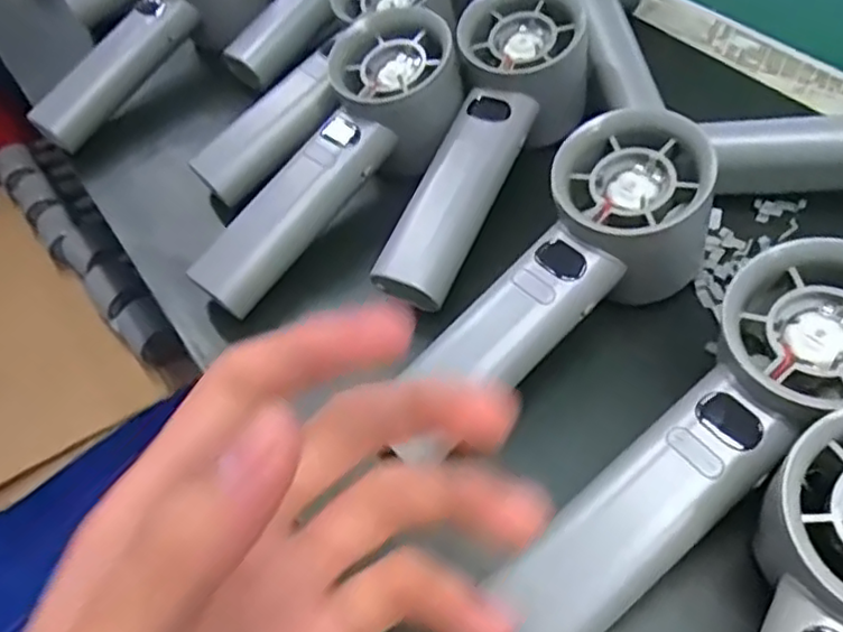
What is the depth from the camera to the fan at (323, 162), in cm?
32.3
